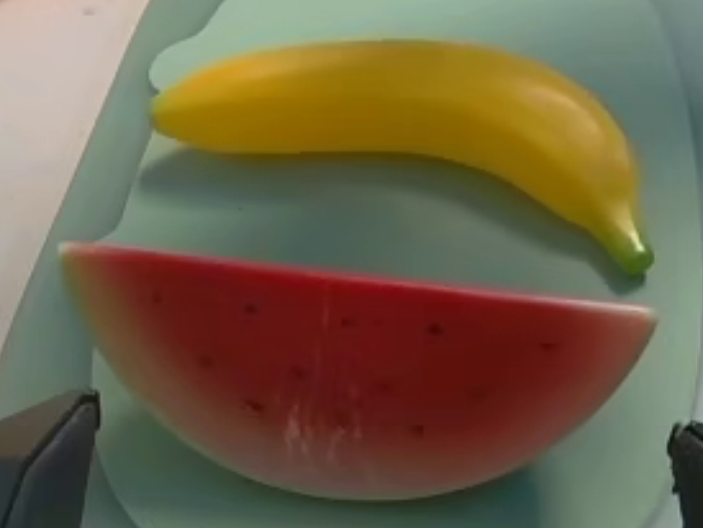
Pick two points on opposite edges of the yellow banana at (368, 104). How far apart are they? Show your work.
Physical span ≈ 13.8 cm
Edges: (220, 62), (637, 182)
Span in pixels = √((637 - 220)² + (182 - 62)²) = 434 px
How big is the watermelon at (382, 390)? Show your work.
Physical span ≈ 11.2 cm
Edges: (106, 358), (590, 414)
Span in pixels = √((590 - 106)² + (414 - 358)²) = 487 px
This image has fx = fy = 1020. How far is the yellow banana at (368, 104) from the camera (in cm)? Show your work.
Depth = focal length × physical span / span in pixels = 1020 × 13.8 / 434 = 32.4 cm
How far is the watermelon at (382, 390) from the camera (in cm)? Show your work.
Depth = focal length × physical span / span in pixels = 1020 × 11.2 / 487 = 23.5 cm
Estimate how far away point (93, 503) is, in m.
0.267
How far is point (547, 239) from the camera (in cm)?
31.1
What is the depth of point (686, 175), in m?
0.321
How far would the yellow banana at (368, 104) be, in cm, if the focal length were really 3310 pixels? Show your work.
Depth = focal length × physical span / span in pixels = 3310 × 13.8 / 434 = 105.2 cm
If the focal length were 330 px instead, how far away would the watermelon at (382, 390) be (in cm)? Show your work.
Depth = focal length × physical span / span in pixels = 330 × 11.2 / 487 = 7.6 cm
